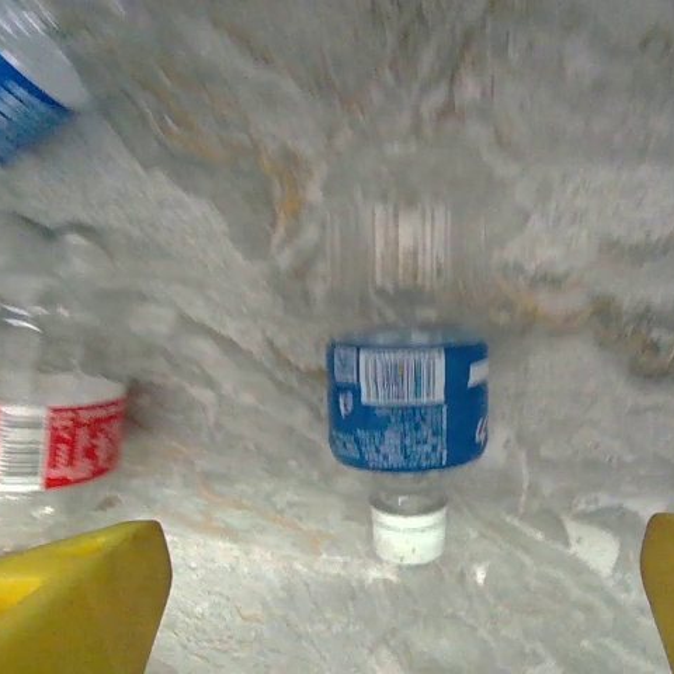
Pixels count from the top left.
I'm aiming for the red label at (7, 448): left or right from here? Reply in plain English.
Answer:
Measured against the claw, the red label at (7, 448) lies left.
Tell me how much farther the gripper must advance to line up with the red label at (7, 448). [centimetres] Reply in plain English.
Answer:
Looking down the gripper's axis, the fingertips are behind the red label at (7, 448) by 8.7 cm.
